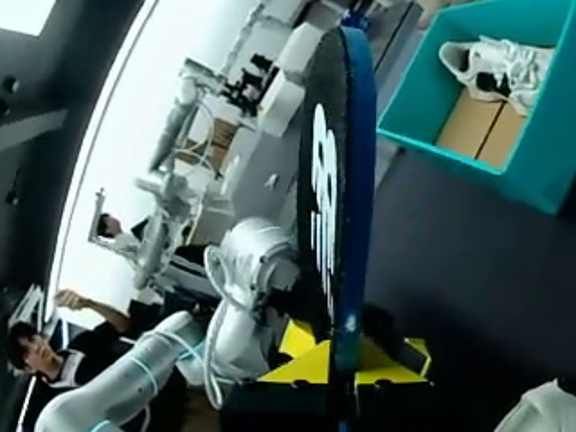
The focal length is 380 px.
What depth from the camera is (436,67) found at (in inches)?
26.98

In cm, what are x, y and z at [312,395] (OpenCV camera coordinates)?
(0.5, 4.3, 8.4)

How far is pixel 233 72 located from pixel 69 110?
224.6 centimetres

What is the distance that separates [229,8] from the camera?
13.833 ft

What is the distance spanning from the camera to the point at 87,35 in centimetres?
387.7

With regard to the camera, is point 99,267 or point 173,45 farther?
point 99,267

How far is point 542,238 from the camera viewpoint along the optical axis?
434 mm

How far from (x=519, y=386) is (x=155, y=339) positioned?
0.664 m

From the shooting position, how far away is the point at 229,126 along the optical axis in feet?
14.836

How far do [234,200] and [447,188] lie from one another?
2.041 m

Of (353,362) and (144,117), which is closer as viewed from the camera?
(353,362)

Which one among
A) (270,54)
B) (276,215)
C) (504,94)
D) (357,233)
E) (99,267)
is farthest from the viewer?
(99,267)

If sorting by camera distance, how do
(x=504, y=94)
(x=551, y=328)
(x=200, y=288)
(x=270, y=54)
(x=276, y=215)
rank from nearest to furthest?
1. (x=551, y=328)
2. (x=504, y=94)
3. (x=276, y=215)
4. (x=200, y=288)
5. (x=270, y=54)

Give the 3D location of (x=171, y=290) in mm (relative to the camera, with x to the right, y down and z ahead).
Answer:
(-715, 451, 2203)

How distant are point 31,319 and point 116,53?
11.923ft

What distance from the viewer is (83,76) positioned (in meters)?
4.068

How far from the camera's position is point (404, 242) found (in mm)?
734

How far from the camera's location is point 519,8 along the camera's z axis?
45.5 cm

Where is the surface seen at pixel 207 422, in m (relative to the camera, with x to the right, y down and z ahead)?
(-0.386, 0.913, 1.490)

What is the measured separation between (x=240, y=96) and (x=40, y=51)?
11.153 ft

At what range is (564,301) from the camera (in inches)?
14.56

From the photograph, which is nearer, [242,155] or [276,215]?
[276,215]

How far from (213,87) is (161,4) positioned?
3501 millimetres
